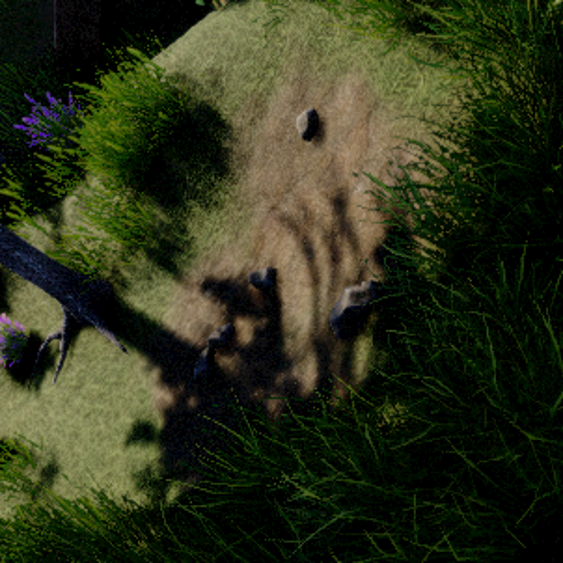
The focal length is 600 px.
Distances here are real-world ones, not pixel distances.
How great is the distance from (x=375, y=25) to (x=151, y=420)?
11.0 ft

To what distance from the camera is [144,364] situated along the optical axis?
5517 mm

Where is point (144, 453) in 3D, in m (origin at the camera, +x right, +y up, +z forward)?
(-1.06, -1.37, 4.73)

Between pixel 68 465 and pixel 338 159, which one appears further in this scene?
pixel 68 465

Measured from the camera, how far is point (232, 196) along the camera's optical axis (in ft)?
18.1

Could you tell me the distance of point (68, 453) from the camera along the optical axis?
5.69 meters

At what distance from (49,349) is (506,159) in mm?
5817

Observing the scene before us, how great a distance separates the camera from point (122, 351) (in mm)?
5918

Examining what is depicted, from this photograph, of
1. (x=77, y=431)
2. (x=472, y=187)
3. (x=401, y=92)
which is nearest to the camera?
(x=472, y=187)

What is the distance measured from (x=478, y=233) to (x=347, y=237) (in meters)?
1.19

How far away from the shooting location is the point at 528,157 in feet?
9.18

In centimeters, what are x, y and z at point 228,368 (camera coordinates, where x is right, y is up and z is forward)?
(-38, -67, 457)

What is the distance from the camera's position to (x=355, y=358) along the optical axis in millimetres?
3400

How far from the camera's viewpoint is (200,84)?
19.6 ft

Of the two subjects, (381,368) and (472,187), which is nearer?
(472,187)

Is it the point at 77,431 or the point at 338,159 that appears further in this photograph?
the point at 77,431

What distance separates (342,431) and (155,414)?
2.66 meters

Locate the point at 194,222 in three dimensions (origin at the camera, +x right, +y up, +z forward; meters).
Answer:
(-0.73, 0.47, 5.81)

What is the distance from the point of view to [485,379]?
2143mm

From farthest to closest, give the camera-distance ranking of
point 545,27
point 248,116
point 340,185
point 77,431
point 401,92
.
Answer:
point 77,431 > point 248,116 > point 340,185 > point 401,92 > point 545,27

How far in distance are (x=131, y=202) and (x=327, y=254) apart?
9.19 feet

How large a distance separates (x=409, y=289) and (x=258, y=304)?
186 cm

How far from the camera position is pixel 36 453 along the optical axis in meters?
6.13
